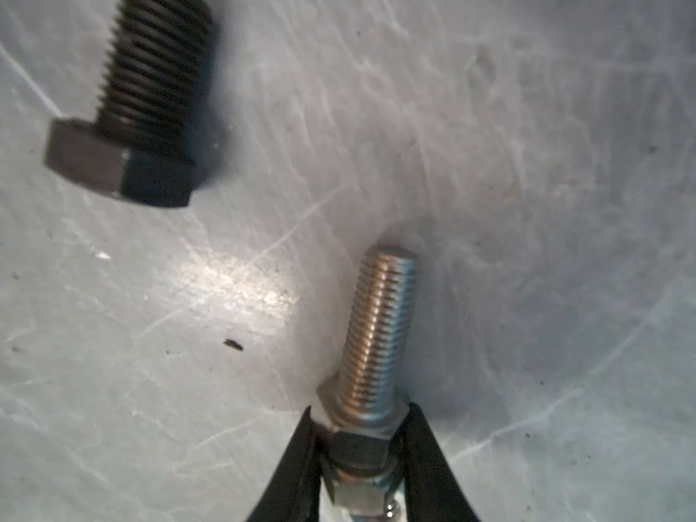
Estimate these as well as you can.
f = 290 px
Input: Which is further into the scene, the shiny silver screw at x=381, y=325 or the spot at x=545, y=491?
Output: The spot at x=545, y=491.
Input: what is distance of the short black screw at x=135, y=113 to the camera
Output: Maybe 5.9cm.
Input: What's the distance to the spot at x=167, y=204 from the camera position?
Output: The camera is 6.4cm from the spot at x=167, y=204.
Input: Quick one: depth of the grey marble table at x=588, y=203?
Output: Depth: 7.3cm.
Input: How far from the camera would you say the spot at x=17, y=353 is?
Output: It's 10.2cm away.
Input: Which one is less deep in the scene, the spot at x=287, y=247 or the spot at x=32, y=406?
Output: The spot at x=287, y=247 is closer.
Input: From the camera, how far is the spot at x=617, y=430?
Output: Somewhere near 9.4cm.
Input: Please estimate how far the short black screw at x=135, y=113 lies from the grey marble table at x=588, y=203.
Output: About 10.6cm apart.
